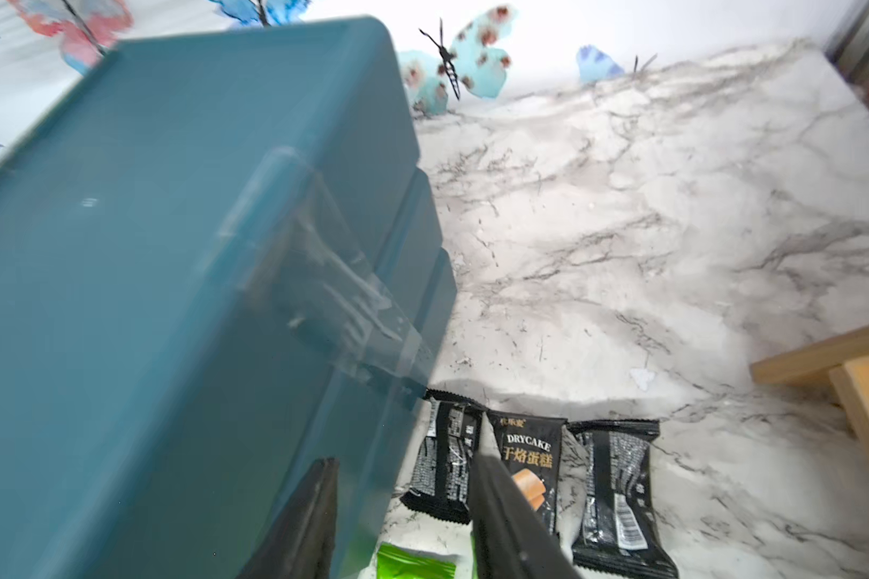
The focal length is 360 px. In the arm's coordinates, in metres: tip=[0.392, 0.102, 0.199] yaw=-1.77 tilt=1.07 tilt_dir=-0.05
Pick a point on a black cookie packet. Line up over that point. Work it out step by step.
Black cookie packet: pixel (436, 494)
Spot straight below the gripper: (469, 513)
Gap right in the picture ≈ -0.019 m
Gap up in the picture ≈ 0.010 m
Picture right, in the arm's axes = (cos(yaw), sin(yaw)) = (cos(-1.77), sin(-1.77)) = (-0.198, -0.980)
Picture up, in the arm's axes = (-sin(yaw), cos(yaw)) = (0.980, -0.198)
Move = gap right × picture right + gap up × picture up = -0.019 × (-0.198, -0.980) + 0.010 × (0.980, -0.198) = (0.014, 0.017) m
New position = tip + move = (0.392, 0.102) + (0.014, 0.017) = (0.406, 0.119) m
Length of the move = √(0.014² + 0.017²) = 0.022 m
Lined up already (within 0.02 m)? 0.022 ≥ 0.02, so no
